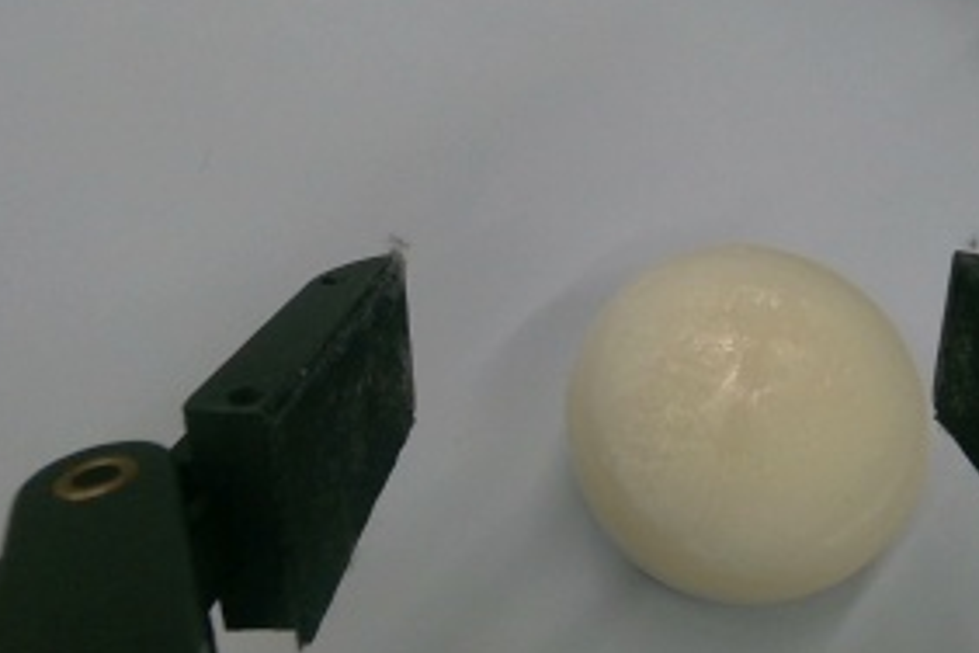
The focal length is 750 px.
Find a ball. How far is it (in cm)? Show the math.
Pixel: (748, 422)
Edges: (748, 244), (748, 602)
Apparent span = 602 - 244 = 358 px
Actual span ≈ 6.4 cm
Distance = focal length · actual span / apparent span = 750 · 6.4 / 358 = 13.4 cm
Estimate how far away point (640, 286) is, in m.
0.146
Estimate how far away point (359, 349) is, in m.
0.082
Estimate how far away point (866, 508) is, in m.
0.126
